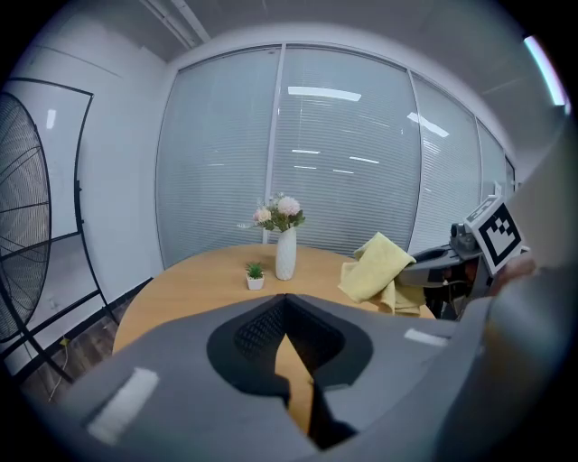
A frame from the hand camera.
Operator: Give me the depth of point (279,241). Roughly is fine.
Robot: 462 mm.
Operator: Taking 450 mm as the threshold, is point (200,199) beyond it from the camera? Yes or no?
Robot: Yes.
Operator: I need to know which of point (397,217) and point (343,110) is farther from the camera.
Robot: Point (397,217).
Operator: What distance separates point (216,241) from the camera? Roughly is fine.
Robot: 961 mm.
Operator: Give me the direct distance from point (200,199) to point (279,241). Roughly is fine.
Robot: 808 mm.
Operator: how far between point (397,217) and point (256,355)
Roughly is fine.
Robot: 1119 mm.
Operator: From the camera, how far is point (256,355)? Roughly is fine.
Robot: 62 mm.
Operator: How far do you reckon point (216,241) is from point (351,198)? Roughly is fine.
Robot: 1006 mm.
